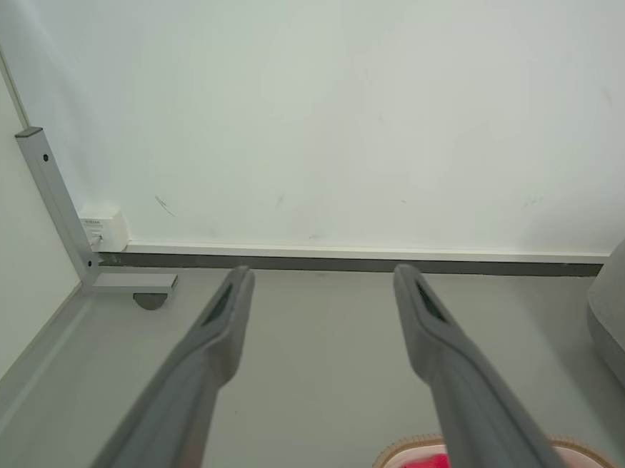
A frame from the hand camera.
Checking: how far is the spot at (95, 207) from my camera right now, in cm? Tell me briefly.
Seen from the camera, the spot at (95, 207) lies at a depth of 77.5 centimetres.
Give me the depth of the spot at (518, 107). Report lengths in cm. Tell me briefly.
From the viewpoint of this photo, the spot at (518, 107) is 65.1 centimetres away.
From this vantage point, how far off is the spot at (398, 16), in cm? Tell me briefly.
The spot at (398, 16) is at a depth of 58.2 centimetres.
how far between the spot at (95, 207) and the spot at (613, 337)
Report lengths in cm. Tell me briefly.
The spot at (95, 207) and the spot at (613, 337) sit about 104.0 centimetres from each other.
What's the camera's distance to the spot at (144, 344), in cm? Tell me briefly.
From the lens, the spot at (144, 344) is about 66.0 centimetres away.
